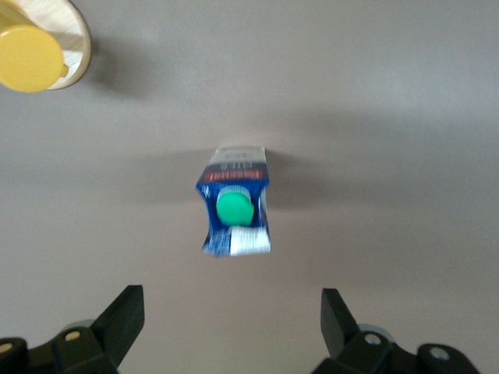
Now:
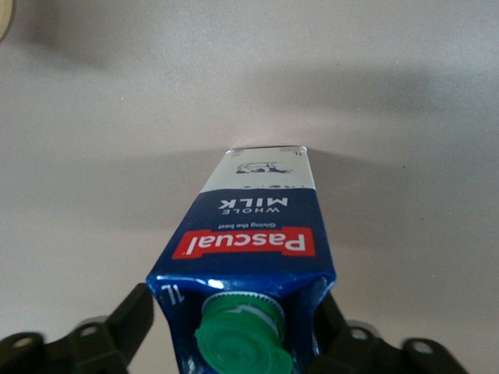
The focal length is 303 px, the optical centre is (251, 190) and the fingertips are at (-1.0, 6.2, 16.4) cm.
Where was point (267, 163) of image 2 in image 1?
[241, 155]
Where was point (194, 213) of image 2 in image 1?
[209, 169]
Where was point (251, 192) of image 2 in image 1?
[234, 162]
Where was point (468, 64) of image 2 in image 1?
[365, 107]
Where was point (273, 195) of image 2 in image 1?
[245, 164]
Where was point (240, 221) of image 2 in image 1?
[231, 170]
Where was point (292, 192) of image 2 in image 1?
[254, 164]
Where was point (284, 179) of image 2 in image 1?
[250, 158]
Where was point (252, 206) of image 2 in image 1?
[235, 167]
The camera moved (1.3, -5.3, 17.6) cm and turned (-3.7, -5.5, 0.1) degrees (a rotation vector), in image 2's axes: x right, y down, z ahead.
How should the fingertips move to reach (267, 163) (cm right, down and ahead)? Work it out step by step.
In image 1: (241, 155)
Lens distortion: small
With the camera's turn undone = (241, 155) rotated by (3.7, 5.5, -0.1) degrees = (270, 135)
Shift in y = 135 - 163 = -28 px
Pixels from centre = 135 - 190 = -55 px
Depth = (focal length × move down - pixels from centre × move ahead) / shift = (303 × (-5.3) - (-55) × 17.6) / (-28) = (-1605.9 - (-968)) / (-28) = -637.9 / (-28) = 22.8 cm
Right of the camera = (x - centre x) × depth / focal length = (267 - 251) × 22.8 / 303 = 1.2 cm
Down from the camera = (y - centre y) × depth / focal length = (163 - 190) × 22.8 / 303 = -2.0 cm
Offset = (right, down, depth) - fingertips = (1.2, -2.0, 22.8) - (-1.0, 6.2, 16.4) = (2.2, -8.2, 6.4) cm
Would the fingertips close on that exact spot? no
